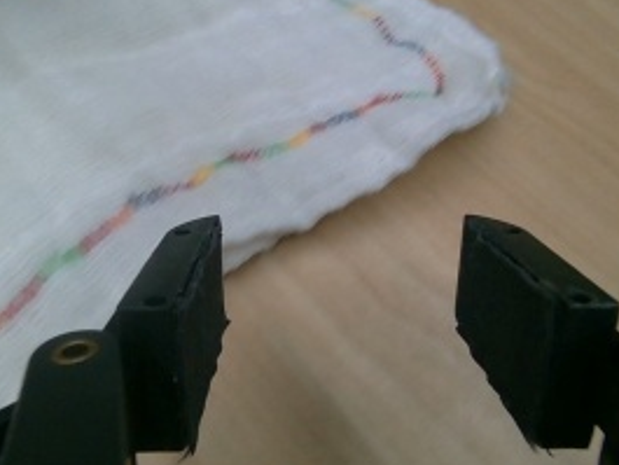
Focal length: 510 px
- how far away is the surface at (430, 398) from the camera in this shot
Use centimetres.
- roughly 14.9 centimetres
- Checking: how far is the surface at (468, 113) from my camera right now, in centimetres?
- roughly 19.0 centimetres
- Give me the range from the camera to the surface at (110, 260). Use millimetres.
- roughly 154 millimetres
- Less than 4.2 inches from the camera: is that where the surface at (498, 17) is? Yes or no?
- no
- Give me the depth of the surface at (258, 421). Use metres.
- roughly 0.140 metres
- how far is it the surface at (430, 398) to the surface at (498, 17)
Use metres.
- roughly 0.172 metres
